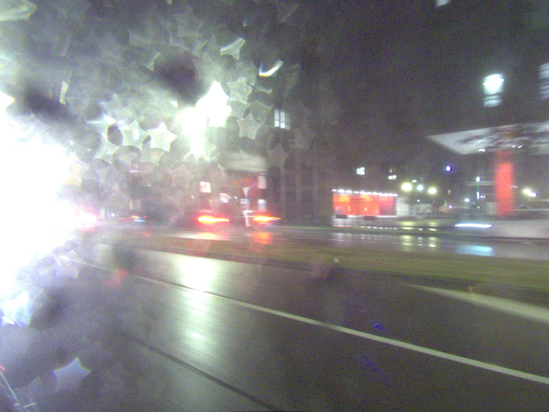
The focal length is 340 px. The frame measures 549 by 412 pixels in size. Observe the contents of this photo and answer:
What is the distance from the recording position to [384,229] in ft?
85.1

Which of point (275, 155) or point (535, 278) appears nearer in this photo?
point (535, 278)

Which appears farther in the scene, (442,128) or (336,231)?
(442,128)

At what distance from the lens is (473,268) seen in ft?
22.9

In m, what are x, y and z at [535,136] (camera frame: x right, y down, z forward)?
(12.95, -3.35, 17.07)

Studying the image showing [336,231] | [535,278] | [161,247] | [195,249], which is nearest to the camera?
[535,278]

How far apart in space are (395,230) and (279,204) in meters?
36.5

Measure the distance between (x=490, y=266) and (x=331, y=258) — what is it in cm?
346

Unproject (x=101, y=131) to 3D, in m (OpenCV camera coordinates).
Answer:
(-25.39, -10.62, 50.20)

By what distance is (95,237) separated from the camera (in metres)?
16.7

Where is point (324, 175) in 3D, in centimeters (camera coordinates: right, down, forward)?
(845, -502, 5752)

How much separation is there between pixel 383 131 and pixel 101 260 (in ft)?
65.0

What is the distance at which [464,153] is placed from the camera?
36.2 m

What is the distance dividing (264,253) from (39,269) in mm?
5886

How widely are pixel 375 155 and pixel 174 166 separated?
34.3 metres

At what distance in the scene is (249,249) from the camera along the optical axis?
1142 centimetres

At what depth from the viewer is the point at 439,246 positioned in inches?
526

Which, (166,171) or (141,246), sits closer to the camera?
(141,246)

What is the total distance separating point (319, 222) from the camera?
111ft

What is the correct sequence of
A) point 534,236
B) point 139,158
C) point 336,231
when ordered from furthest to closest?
point 139,158 → point 336,231 → point 534,236

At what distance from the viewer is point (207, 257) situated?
10.1m

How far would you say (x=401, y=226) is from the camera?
94.2 feet

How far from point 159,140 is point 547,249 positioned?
5001 cm
